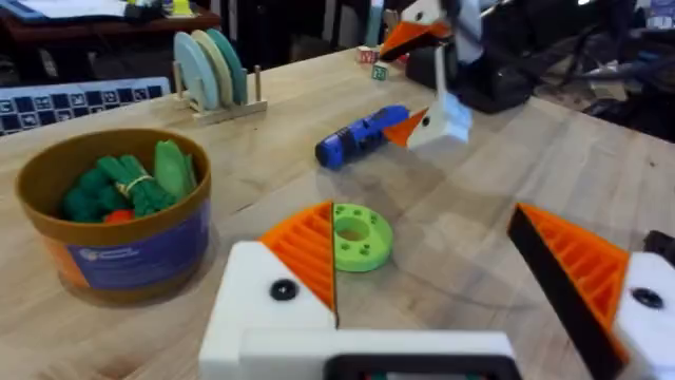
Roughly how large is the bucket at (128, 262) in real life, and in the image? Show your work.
Real span ≈ 15.1 cm
Edge pixels: (113, 130), (113, 301)
Span in the image = 301 − 130 = 171 px
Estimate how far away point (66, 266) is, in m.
0.287
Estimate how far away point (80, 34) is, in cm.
120.9
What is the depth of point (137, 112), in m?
0.593
